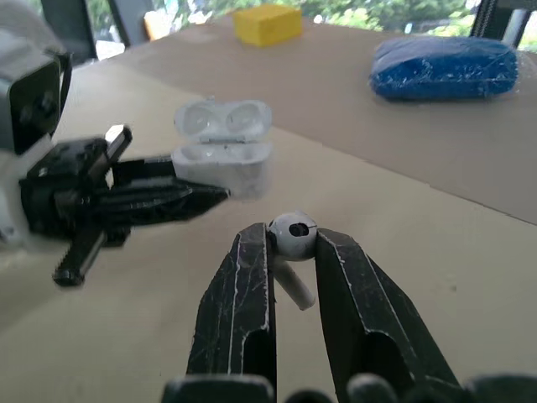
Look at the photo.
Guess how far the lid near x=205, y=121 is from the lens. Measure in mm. About 178 millimetres.
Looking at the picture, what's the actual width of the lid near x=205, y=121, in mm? About 20 millimetres.
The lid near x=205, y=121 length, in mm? About 51 millimetres.
